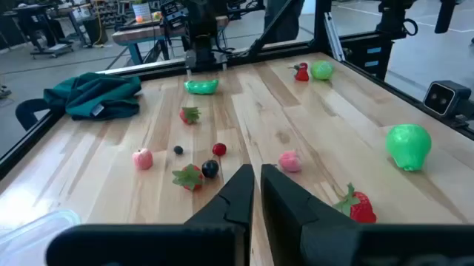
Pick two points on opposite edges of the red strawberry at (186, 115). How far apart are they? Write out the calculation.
Real span ≈ 3.8 cm
Opposite edges: (179, 115), (198, 115)
Span in pixels = 198 - 179 = 19 px
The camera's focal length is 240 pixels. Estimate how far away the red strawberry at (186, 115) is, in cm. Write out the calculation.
Depth = focal length · real span / span in pixels = 240 · 3.8 / 19 = 48.0 cm
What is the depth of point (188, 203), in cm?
31.2
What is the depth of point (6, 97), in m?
3.223
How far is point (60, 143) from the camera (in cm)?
48.5
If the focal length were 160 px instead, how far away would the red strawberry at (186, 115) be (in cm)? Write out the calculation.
Depth = focal length · real span / span in pixels = 160 · 3.8 / 19 = 32.0 cm
